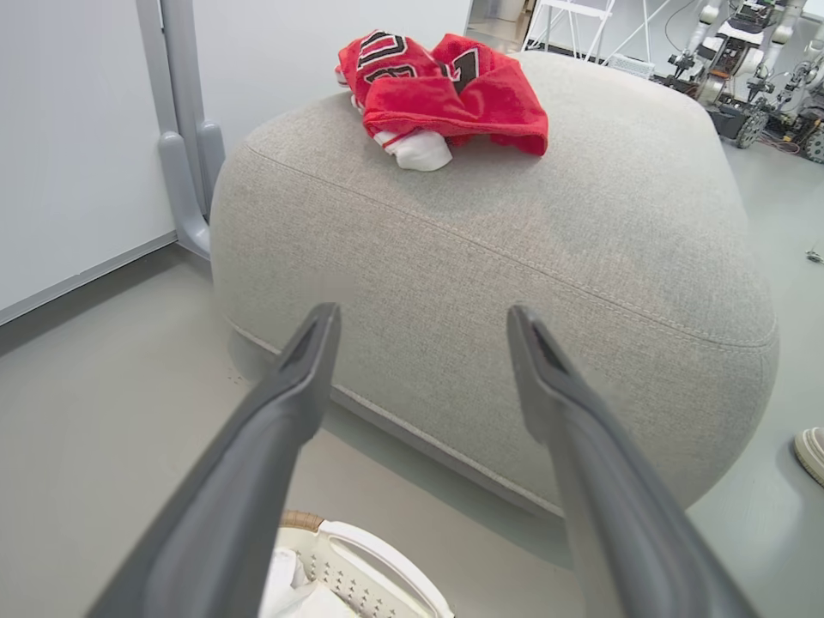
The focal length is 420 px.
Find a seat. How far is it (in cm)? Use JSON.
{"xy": [504, 241], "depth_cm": 34.7}
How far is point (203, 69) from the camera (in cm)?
63.3
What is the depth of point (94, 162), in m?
0.557
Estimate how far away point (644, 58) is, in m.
2.623
